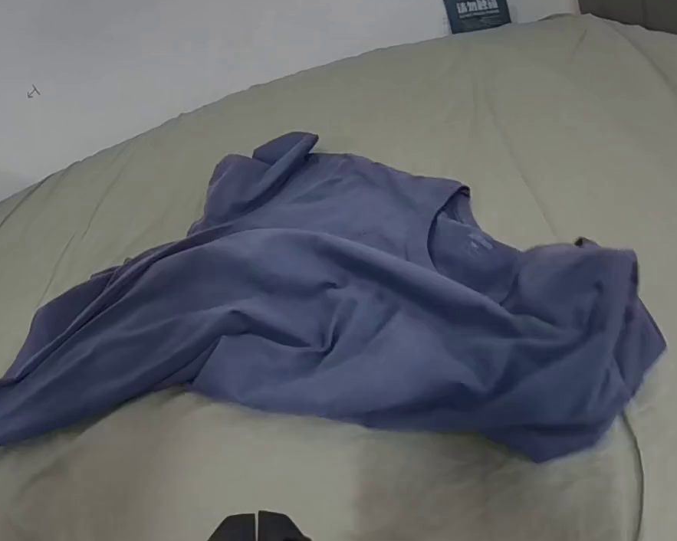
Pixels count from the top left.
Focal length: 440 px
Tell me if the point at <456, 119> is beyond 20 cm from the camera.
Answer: Yep.
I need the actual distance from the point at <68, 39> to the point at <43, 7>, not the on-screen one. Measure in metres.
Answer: Close to 0.134 m.
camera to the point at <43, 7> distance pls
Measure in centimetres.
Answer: It's about 91.7 cm away.
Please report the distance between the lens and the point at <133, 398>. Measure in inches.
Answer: Around 12.6 in.
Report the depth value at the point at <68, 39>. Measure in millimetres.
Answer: It's about 992 mm away.
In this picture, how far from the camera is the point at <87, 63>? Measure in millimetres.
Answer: The point at <87, 63> sits about 1046 mm away.
